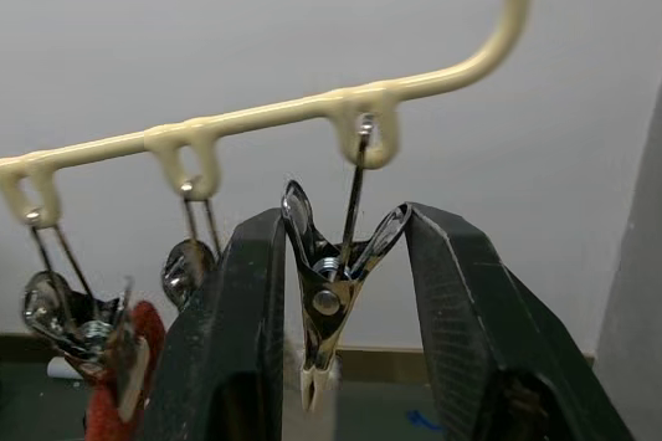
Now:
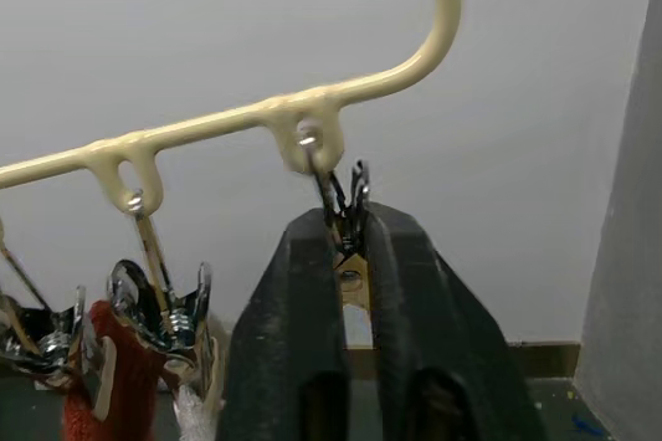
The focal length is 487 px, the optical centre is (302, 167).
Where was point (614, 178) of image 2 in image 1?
[635, 190]
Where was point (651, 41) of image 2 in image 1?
out of view
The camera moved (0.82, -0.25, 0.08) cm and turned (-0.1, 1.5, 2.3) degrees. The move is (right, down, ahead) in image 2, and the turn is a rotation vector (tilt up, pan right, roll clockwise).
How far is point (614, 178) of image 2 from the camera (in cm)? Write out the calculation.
In image 1: (635, 190)
Lens distortion: small
With the camera's turn undone = (635, 190) rotated by (0.1, -1.5, -2.3) degrees = (617, 176)
Disparity in x = 617 − 614 = 3 px, too small to triangulate
Depth ≈ 82.7 cm
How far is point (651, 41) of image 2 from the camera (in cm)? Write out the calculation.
In image 1: out of view, so can't triangulate
Depth ≈ 73.0 cm
